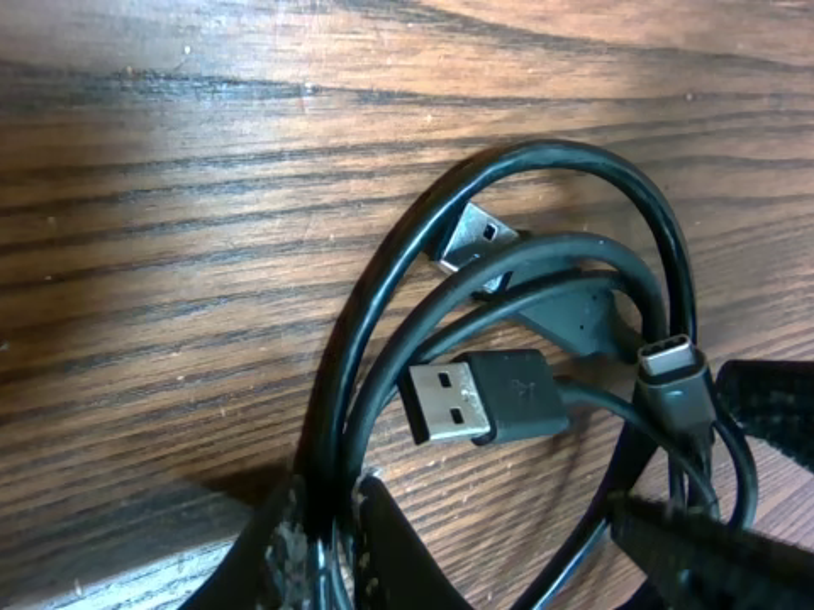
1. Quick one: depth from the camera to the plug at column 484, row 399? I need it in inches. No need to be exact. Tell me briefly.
It's about 4 in away.
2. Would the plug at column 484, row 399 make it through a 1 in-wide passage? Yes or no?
yes
